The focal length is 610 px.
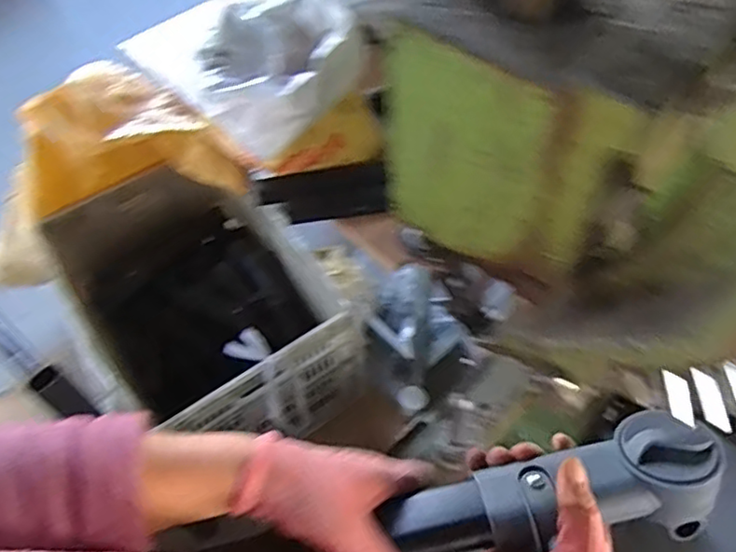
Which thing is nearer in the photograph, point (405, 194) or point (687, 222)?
point (687, 222)

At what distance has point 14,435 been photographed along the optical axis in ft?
1.265

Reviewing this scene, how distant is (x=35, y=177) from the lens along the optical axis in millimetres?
1395

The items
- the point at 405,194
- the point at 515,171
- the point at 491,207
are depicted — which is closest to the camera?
the point at 515,171

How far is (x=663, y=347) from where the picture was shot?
0.827 ft

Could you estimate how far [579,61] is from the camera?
204 mm

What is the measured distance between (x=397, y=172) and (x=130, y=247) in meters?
1.429

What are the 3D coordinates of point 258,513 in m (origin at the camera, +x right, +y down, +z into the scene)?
(-0.073, 0.159, 0.409)

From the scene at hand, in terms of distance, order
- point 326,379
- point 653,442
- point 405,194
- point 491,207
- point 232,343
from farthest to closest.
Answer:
point 326,379 → point 232,343 → point 653,442 → point 405,194 → point 491,207

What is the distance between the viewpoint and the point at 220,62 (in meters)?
0.930

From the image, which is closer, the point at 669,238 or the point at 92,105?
the point at 669,238

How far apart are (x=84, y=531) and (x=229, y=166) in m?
1.085

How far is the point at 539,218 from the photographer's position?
0.251m

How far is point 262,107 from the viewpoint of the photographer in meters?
0.837

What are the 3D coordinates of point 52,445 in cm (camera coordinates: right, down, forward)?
(-19.7, 10.6, 38.2)

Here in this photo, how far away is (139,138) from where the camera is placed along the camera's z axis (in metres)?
1.296

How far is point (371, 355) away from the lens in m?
1.578

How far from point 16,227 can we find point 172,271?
0.393 metres

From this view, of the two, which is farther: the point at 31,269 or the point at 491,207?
the point at 31,269

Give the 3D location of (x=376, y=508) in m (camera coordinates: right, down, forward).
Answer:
(0.006, 0.157, 0.412)

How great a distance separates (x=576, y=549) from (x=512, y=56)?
0.291 meters

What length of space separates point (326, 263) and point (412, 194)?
1.449 metres

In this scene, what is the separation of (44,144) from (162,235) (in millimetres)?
372
